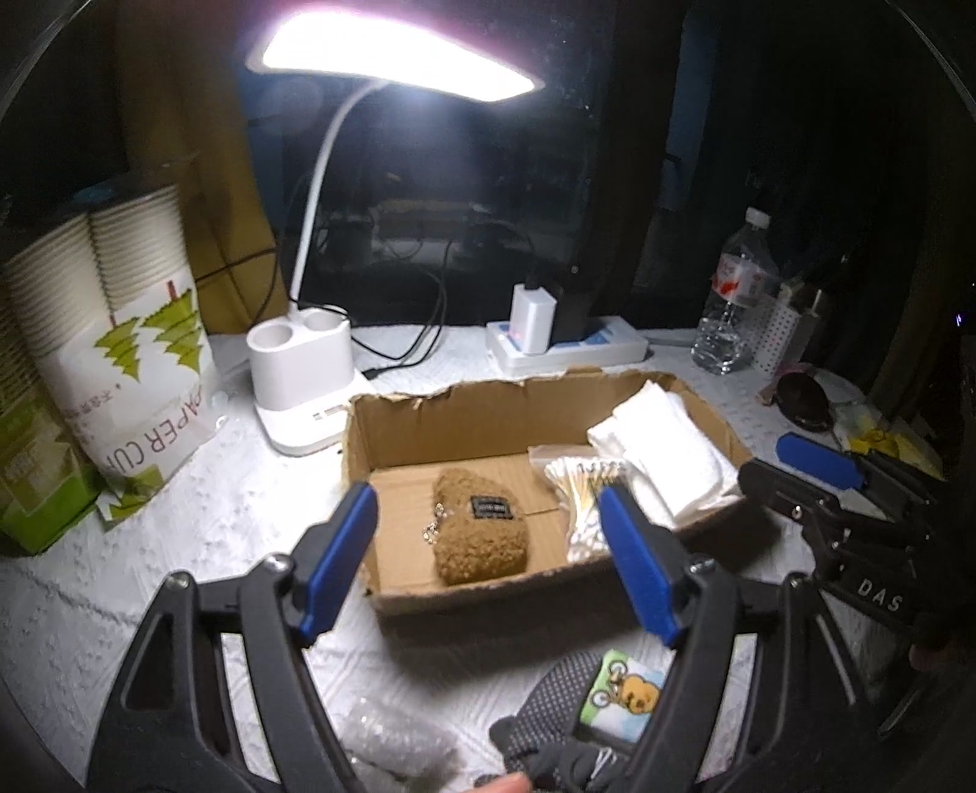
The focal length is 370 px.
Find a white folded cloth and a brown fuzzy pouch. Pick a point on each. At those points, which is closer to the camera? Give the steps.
White folded cloth: pixel (665, 458), depth ≈ 23.4 cm
Brown fuzzy pouch: pixel (479, 525), depth ≈ 19.9 cm
Depths: 19.9 < 23.4
Closer: brown fuzzy pouch
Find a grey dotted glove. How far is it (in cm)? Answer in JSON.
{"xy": [549, 702], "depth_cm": 13.1}
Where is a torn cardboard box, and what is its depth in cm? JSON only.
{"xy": [427, 415], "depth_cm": 24.2}
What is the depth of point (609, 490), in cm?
10.9
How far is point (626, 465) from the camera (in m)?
0.25
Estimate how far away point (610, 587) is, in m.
0.21
